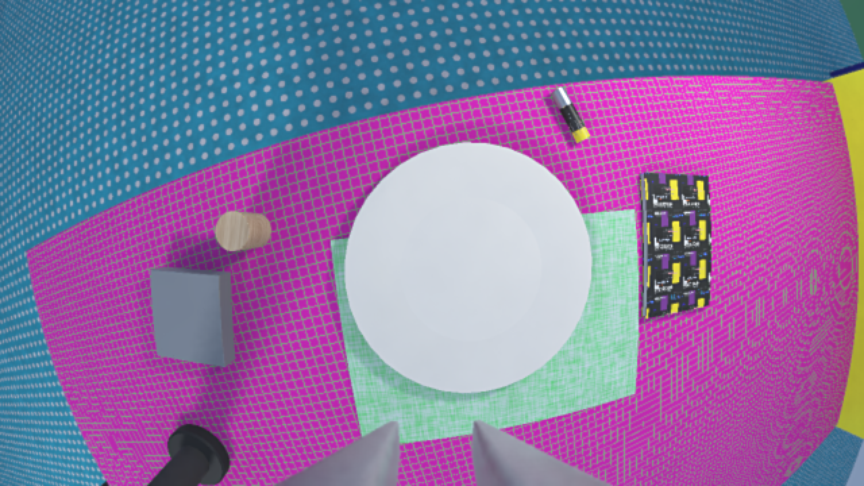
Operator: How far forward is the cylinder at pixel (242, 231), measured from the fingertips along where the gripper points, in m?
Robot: 0.202
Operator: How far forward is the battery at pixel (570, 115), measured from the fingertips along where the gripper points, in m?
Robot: 0.278
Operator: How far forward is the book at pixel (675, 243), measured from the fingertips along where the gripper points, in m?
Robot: 0.291
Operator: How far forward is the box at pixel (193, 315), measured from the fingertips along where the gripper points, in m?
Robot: 0.223
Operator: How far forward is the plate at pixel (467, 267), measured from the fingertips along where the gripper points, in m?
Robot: 0.273
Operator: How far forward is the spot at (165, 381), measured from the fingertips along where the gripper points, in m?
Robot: 0.244
